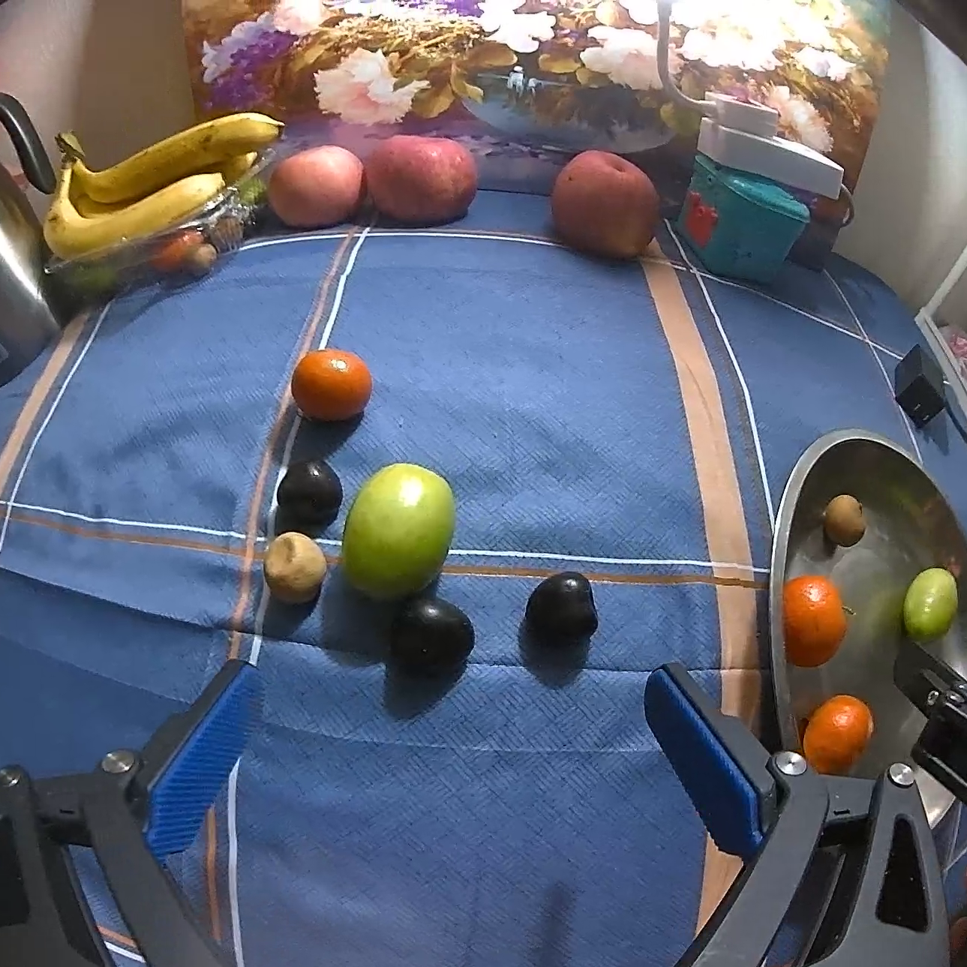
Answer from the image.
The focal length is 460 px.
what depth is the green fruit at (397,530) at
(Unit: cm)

15.3 centimetres from the camera.

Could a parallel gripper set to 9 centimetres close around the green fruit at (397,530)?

yes

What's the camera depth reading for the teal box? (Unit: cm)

Roughly 22.2 centimetres from the viewpoint.

